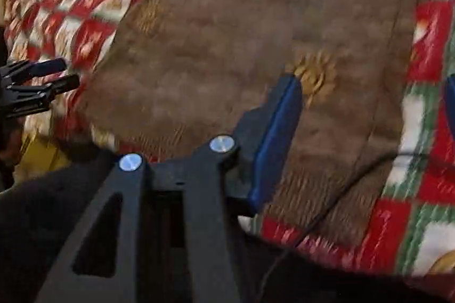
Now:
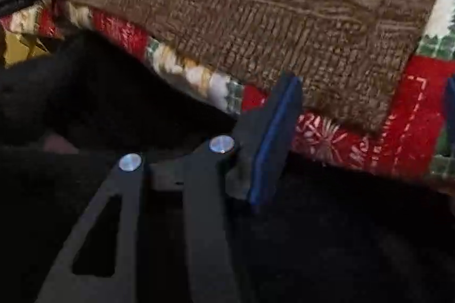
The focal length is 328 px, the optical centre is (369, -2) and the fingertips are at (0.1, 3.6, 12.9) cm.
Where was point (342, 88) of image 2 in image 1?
[333, 222]
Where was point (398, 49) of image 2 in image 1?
[370, 194]
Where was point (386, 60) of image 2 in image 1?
[361, 202]
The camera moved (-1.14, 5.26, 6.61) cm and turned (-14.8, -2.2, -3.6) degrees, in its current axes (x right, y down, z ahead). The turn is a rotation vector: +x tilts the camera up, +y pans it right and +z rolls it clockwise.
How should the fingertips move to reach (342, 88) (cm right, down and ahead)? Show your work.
In image 1: (333, 222)
Lens distortion: too large to triangulate
Estimated depth ≈ 14.4 cm
Right of the camera = (x − centre x) × depth ÷ focal length = (342 − 369) × 14.4 ÷ 328 = -1.2 cm
Down from the camera = (y − centre y) × depth ÷ focal length = (88 − (-2)) × 14.4 ÷ 328 = 4.0 cm
Offset = (right, down, depth) − fingertips = (-1.2, 4.0, 14.4) − (0.1, 3.6, 12.9) = (-1.3, 0.4, 1.5) cm
If I closed now, would that point be between the fingertips? maybe
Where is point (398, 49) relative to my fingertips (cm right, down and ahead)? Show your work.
In image 1: (370, 194)
Lens distortion: too large to triangulate
Estimated depth ≈ 14.8 cm
Right of the camera = (x − centre x) × depth ÷ focal length = (398 − 369) × 14.8 ÷ 328 = 1.3 cm
Down from the camera = (y − centre y) × depth ÷ focal length = (49 − (-2)) × 14.8 ÷ 328 = 2.3 cm
Offset = (right, down, depth) − fingertips = (1.3, 2.3, 14.8) − (0.1, 3.6, 12.9) = (1.2, -1.3, 1.9) cm
If I closed now, would that point be between the fingertips? no
